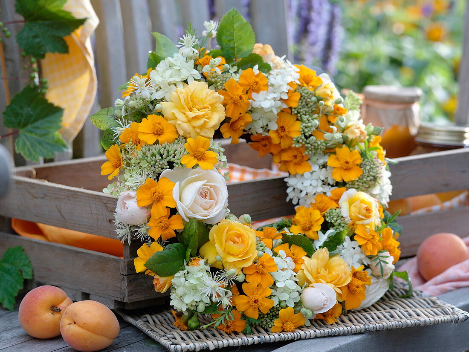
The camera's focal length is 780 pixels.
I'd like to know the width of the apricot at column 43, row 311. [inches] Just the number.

2.1

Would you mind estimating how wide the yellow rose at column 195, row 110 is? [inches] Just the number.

2.4

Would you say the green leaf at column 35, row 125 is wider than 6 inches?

Nope

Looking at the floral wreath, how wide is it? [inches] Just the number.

12.5

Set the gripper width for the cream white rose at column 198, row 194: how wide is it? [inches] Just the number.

2.7

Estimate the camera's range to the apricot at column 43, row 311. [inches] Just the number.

30.3

